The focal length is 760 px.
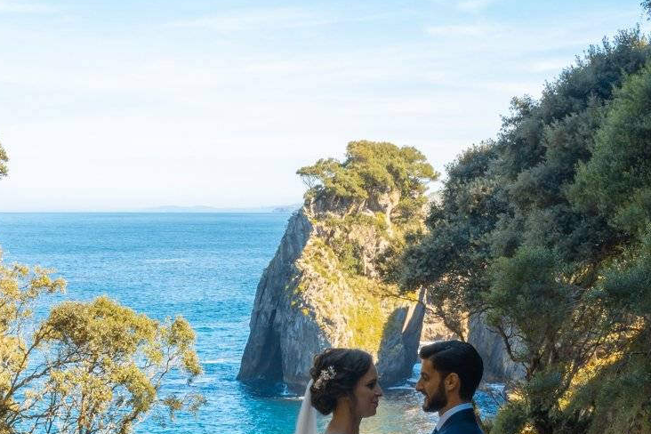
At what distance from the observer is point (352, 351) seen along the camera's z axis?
370 cm

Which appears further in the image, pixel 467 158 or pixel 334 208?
pixel 334 208

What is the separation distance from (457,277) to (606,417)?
10281 mm

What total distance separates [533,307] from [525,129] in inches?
319

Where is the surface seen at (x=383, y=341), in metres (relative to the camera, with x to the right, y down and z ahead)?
(4.55, 9.74, 59.45)

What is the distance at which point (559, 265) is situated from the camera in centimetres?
1326

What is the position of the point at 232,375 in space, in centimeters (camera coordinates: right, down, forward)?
(-767, 1311, 6330)

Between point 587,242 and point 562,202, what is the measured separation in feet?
5.34

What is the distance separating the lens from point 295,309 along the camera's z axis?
59994 millimetres

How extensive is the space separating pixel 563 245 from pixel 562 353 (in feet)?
7.62

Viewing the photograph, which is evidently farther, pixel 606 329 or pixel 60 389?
pixel 60 389

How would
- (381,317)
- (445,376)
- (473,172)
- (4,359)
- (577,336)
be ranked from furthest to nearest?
1. (381,317)
2. (473,172)
3. (4,359)
4. (577,336)
5. (445,376)

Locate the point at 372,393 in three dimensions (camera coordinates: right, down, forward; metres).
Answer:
(0.22, 0.84, 3.63)

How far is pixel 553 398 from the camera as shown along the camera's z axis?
1384 centimetres

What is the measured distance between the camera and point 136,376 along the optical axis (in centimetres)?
2157

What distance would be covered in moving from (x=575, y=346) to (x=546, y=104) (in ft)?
20.5

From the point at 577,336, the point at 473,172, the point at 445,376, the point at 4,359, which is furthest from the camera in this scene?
the point at 473,172

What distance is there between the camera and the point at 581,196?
48.0 feet

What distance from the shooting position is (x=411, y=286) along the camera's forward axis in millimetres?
24112

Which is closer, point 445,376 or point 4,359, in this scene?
point 445,376

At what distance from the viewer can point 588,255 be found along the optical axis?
15.4 meters

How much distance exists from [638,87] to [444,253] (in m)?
11.0

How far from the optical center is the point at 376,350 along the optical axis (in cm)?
5868
